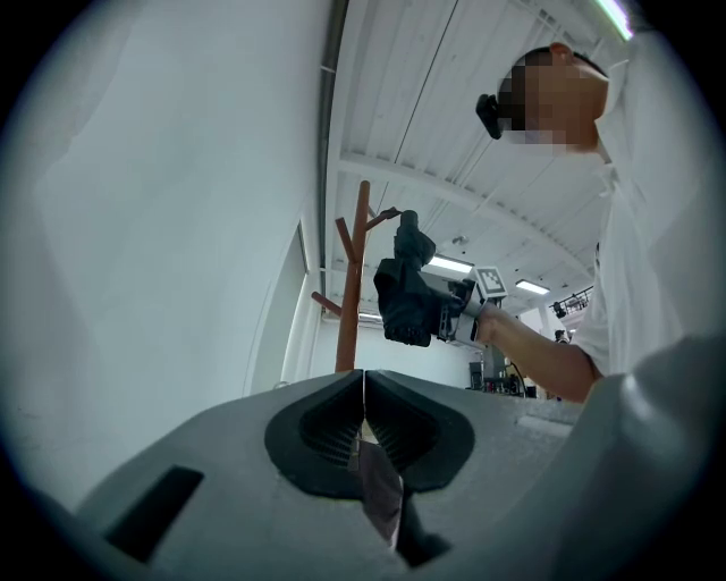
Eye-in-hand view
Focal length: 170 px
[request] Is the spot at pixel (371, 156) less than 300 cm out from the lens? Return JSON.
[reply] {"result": true}
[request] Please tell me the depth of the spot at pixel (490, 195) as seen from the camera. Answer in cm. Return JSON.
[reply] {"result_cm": 130.5}
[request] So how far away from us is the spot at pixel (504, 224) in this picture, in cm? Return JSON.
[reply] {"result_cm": 156.0}
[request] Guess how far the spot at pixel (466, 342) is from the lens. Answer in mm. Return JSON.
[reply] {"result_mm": 246}
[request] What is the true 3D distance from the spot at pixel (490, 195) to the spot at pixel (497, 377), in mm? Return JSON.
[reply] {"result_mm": 5758}
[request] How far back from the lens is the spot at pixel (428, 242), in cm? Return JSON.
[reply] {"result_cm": 31.7}
